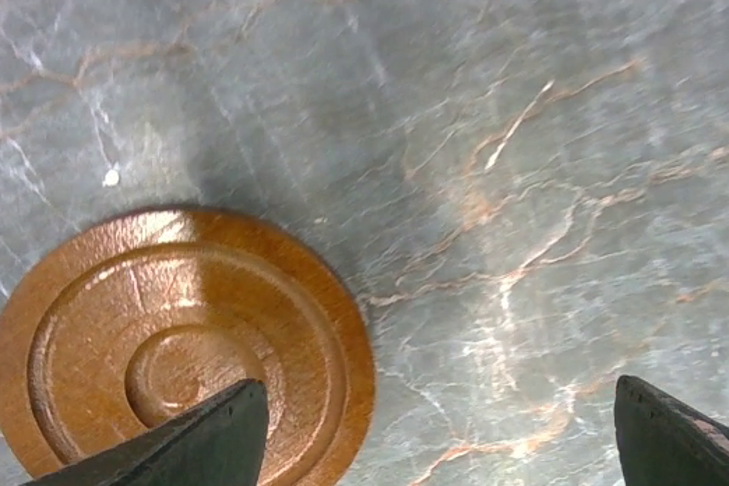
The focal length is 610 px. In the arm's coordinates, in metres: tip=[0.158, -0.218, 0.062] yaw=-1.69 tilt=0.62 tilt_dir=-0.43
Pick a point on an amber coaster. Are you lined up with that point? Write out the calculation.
Amber coaster: pixel (179, 358)
Where the gripper would land if it went straight down: (404, 326)
Gap right in the picture: about -0.069 m
Gap up in the picture: about -0.002 m
Picture right, in the arm's axes = (cos(yaw), sin(yaw)) = (cos(-1.69), sin(-1.69)) = (-0.119, -0.993)
Picture up, in the arm's axes = (-sin(yaw), cos(yaw)) = (0.993, -0.119)
Move = gap right * picture right + gap up * picture up = -0.069 * (-0.119, -0.993) + (-0.002) * (0.993, -0.119) = (0.006, 0.069) m
Target = tip + move = (0.158, -0.218) + (0.006, 0.069) = (0.164, -0.149) m
Distance to move = sqrt(0.006^2 + 0.069^2) = 0.069 m
Lined up (within 0.02 m)? 0.069 >= 0.02, so no
